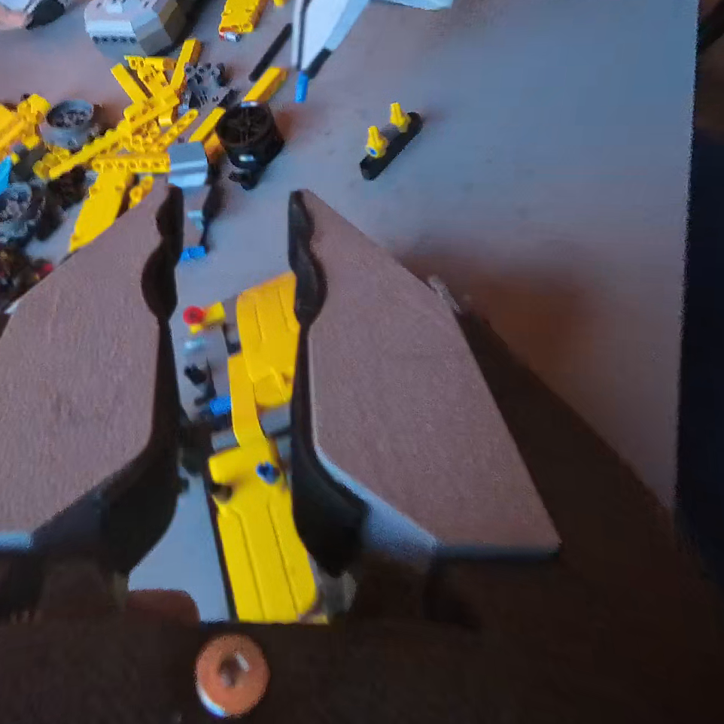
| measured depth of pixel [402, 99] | 29.6 cm |
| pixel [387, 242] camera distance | 26.6 cm |
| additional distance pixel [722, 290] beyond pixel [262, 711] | 27.7 cm |
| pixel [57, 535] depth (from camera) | 6.3 cm |
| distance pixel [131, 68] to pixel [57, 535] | 36.6 cm |
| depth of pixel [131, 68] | 34.2 cm |
